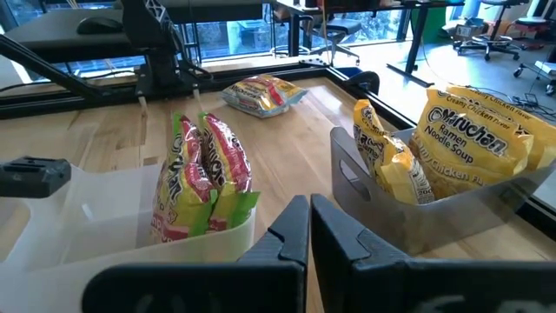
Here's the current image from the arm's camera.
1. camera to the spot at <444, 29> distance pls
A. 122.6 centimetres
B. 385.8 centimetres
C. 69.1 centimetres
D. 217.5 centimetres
B.
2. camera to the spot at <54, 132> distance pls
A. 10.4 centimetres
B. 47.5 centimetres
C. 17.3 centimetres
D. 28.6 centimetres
B.
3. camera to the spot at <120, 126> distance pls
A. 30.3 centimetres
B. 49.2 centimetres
B.
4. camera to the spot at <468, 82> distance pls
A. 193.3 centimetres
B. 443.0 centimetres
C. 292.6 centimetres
C.
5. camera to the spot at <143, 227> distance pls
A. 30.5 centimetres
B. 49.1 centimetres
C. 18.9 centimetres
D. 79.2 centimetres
A.
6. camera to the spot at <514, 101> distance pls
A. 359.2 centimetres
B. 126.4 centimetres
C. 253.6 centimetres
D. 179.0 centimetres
C.
